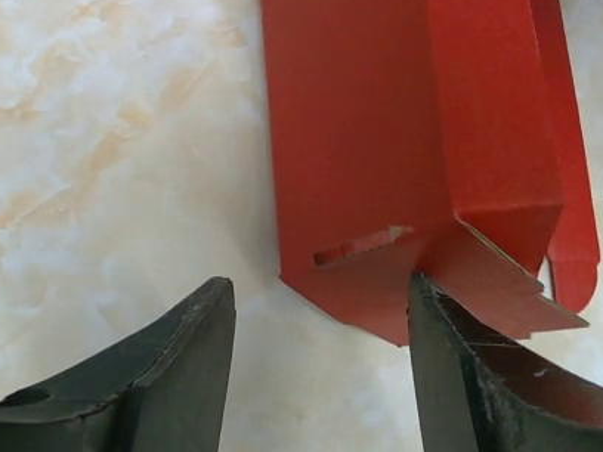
* **lens-to-pixel <0, 0> distance:** 8 inches
* **pixel <64, 135> distance from viewpoint:** 7 inches
* **estimated depth of pixel <547, 217>:** 5 inches
